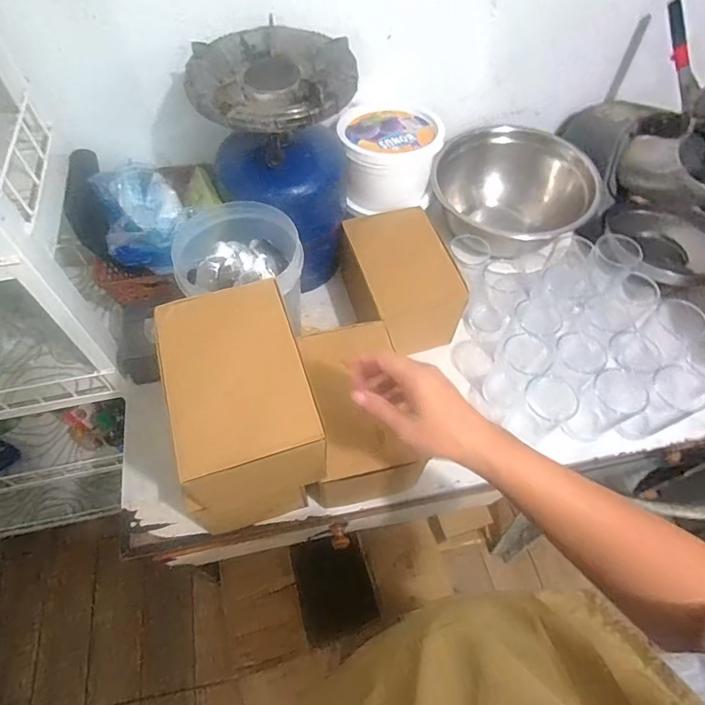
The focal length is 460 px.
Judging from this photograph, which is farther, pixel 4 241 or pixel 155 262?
pixel 155 262

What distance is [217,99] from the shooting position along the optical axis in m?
0.52

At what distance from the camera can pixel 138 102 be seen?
2.356 feet

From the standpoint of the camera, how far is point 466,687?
0.23m

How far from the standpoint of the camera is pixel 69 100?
26.58 inches

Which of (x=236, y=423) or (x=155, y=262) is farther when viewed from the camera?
(x=155, y=262)

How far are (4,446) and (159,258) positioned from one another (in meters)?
0.70

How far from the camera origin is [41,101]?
2.154 ft

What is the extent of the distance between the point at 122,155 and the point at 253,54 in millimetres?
311

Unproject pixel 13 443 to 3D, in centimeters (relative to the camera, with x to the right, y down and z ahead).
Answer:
(-77.4, 20.7, 100.1)

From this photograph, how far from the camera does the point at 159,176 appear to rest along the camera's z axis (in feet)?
2.54

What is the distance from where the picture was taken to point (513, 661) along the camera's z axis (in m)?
0.23

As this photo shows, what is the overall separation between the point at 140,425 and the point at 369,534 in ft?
1.79

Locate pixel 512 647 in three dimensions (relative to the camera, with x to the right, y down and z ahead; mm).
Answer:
(80, 149, 240)

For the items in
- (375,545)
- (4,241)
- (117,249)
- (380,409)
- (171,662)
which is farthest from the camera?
(171,662)

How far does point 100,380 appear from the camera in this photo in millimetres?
735

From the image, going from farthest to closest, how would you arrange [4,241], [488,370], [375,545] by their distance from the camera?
1. [375,545]
2. [488,370]
3. [4,241]

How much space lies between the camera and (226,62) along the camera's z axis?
60.0 centimetres

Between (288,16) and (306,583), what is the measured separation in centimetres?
102.0

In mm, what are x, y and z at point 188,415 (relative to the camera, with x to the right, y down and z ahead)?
(-158, 60, 429)

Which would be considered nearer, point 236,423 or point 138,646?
point 236,423

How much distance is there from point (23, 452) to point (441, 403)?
103.2 cm

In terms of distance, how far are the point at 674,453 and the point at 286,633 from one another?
0.79m
